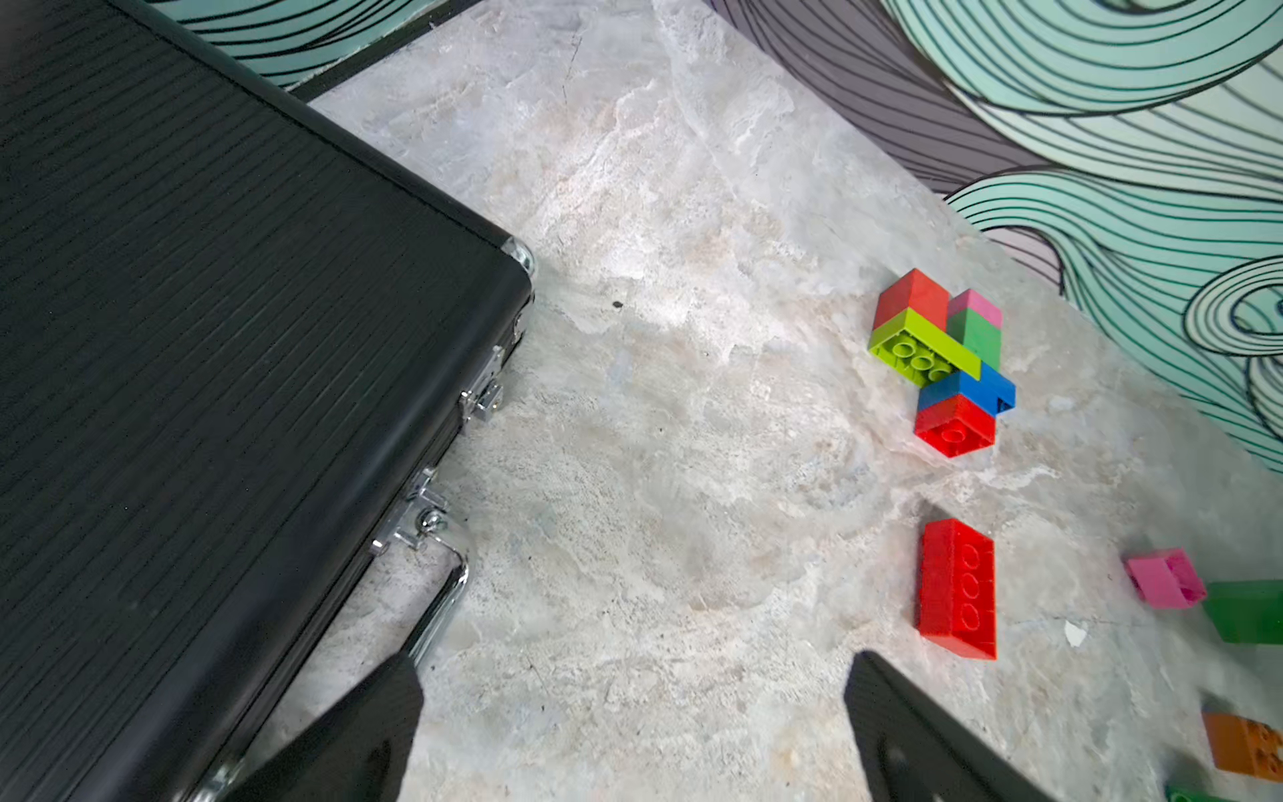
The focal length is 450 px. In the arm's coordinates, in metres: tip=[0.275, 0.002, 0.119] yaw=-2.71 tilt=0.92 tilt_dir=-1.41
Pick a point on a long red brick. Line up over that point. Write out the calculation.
Long red brick: at (959, 590)
Going straight down, the gripper lands at: (547, 641)
Gap right in the picture ≈ 0.228 m
Gap up in the picture ≈ 0.021 m
Picture right, in the arm's axes = (cos(yaw), sin(yaw)) = (cos(-2.71), sin(-2.71)) = (-0.908, -0.418)
Picture up, in the arm's axes = (-sin(yaw), cos(yaw)) = (0.418, -0.908)
Move = gap right × picture right + gap up × picture up = 0.228 × (-0.908, -0.418) + 0.021 × (0.418, -0.908) = (-0.198, -0.114) m
Target = tip + move = (0.275, 0.002) + (-0.198, -0.114) = (0.077, -0.112) m
Distance to move = √((-0.198)² + (-0.114)²) = 0.228 m
Lined up before the move (within 0.02 m)? 0.228 ≥ 0.02, so no
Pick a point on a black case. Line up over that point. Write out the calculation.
Black case: at (208, 348)
Going straight down, the gripper lands at: (547, 641)
Gap right in the picture ≈ -0.117 m
Gap up in the picture ≈ 0.077 m
Picture right, in the arm's axes = (cos(yaw), sin(yaw)) = (cos(-2.71), sin(-2.71)) = (-0.908, -0.418)
Picture up, in the arm's axes = (-sin(yaw), cos(yaw)) = (0.418, -0.908)
Move = gap right × picture right + gap up × picture up = -0.117 × (-0.908, -0.418) + 0.077 × (0.418, -0.908) = (0.138, -0.021) m
Target = tip + move = (0.275, 0.002) + (0.138, -0.021) = (0.413, -0.019) m
Distance to move = √(0.138² + (-0.021)²) = 0.140 m
Lined up before the move (within 0.02 m)? 0.140 ≥ 0.02, so no
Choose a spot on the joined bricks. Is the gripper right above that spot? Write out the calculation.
Joined bricks: at (940, 361)
Going straight down, the gripper lands at: (547, 641)
Gap right in the picture ≈ 0.257 m
Gap up in the picture ≈ 0.160 m
Picture right, in the arm's axes = (cos(yaw), sin(yaw)) = (cos(-2.71), sin(-2.71)) = (-0.908, -0.418)
Picture up, in the arm's axes = (-sin(yaw), cos(yaw)) = (0.418, -0.908)
Move = gap right × picture right + gap up × picture up = 0.257 × (-0.908, -0.418) + 0.160 × (0.418, -0.908) = (-0.166, -0.253) m
Target = tip + move = (0.275, 0.002) + (-0.166, -0.253) = (0.109, -0.251) m
Distance to move = √((-0.166)² + (-0.253)²) = 0.303 m
Lined up (within 0.02 m)? 0.303 ≥ 0.02, so no
